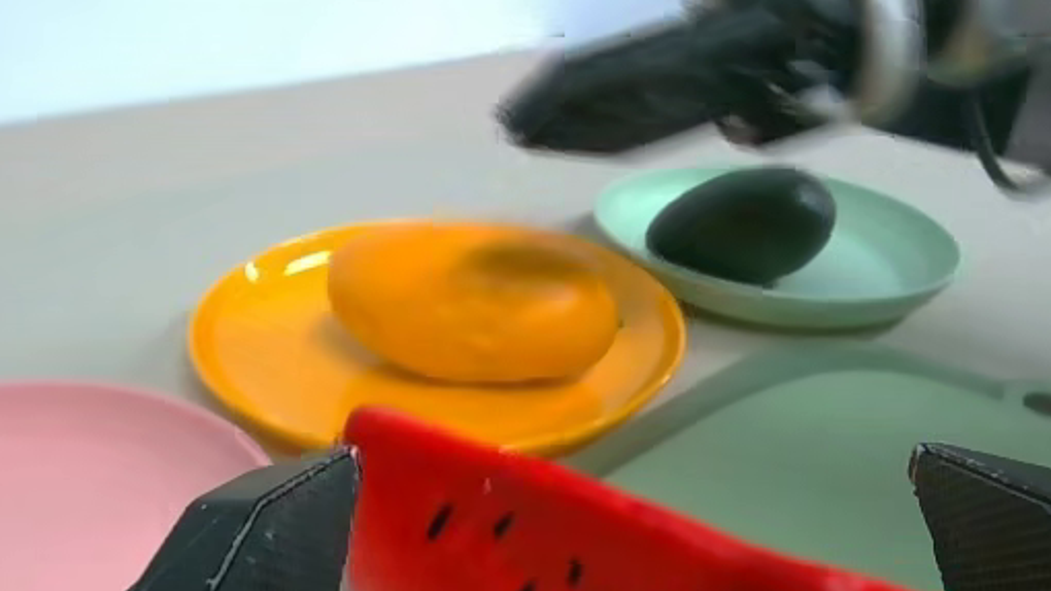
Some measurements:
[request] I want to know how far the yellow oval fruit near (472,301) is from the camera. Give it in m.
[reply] 0.289 metres.
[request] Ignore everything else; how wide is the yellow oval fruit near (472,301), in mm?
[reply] That'd be about 63 millimetres.
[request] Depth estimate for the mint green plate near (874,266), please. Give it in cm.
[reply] It's 43.2 centimetres away.
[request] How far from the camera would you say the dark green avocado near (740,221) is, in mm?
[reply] Approximately 389 millimetres.
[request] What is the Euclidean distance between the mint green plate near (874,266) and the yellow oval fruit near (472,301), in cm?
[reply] Looks like 24.7 centimetres.
